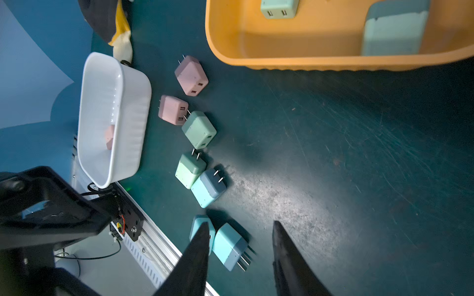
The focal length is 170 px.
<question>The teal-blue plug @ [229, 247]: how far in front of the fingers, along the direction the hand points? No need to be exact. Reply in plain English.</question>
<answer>In the gripper's forward direction, the gap from the tips to the teal-blue plug @ [229, 247] measures 9 cm.</answer>
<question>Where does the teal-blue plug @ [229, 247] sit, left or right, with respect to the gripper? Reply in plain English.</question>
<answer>Aligning the TCP with the teal-blue plug @ [229, 247] requires a shift to the left.</answer>
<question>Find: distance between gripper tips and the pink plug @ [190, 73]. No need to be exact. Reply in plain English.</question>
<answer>From the end effector fingertips to the pink plug @ [190, 73] it is 24 cm.</answer>
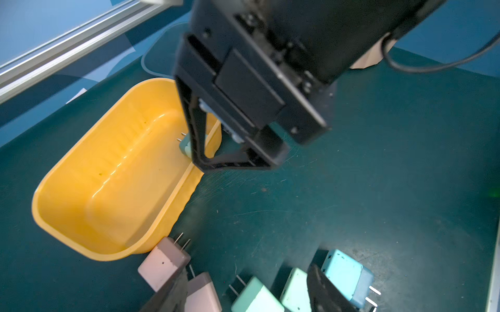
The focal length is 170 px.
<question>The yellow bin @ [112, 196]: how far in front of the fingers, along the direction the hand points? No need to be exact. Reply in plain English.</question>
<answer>In the gripper's forward direction, the gap from the tips to the yellow bin measures 15 cm.</answer>
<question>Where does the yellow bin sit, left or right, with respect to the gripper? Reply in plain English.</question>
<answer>Aligning the TCP with the yellow bin requires a shift to the left.</answer>
